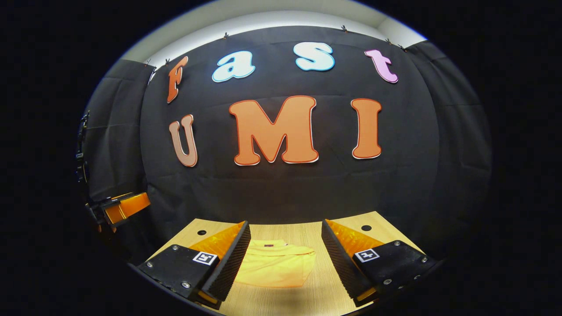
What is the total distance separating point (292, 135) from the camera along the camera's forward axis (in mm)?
535

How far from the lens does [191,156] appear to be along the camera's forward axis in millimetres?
593

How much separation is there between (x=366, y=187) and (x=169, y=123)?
41.94 inches

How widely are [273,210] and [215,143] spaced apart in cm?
44.5

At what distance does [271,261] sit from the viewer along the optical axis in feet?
1.29

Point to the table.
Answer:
[318, 285]

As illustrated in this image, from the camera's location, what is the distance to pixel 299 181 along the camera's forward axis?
1.926 feet

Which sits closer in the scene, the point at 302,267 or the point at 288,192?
the point at 302,267

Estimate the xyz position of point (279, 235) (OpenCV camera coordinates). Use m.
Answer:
(-0.008, 0.385, 0.569)

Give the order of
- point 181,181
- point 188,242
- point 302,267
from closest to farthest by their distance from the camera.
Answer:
point 302,267, point 188,242, point 181,181

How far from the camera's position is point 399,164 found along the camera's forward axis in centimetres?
52.6

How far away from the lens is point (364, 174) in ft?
1.83

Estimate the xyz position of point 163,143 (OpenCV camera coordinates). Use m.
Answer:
(-0.627, -0.108, 0.544)

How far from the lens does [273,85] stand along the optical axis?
501 millimetres

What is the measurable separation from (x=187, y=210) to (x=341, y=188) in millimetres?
849

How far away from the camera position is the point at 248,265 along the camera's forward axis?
365 millimetres

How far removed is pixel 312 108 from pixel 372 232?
2.164 feet

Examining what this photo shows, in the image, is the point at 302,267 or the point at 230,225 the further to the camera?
the point at 230,225
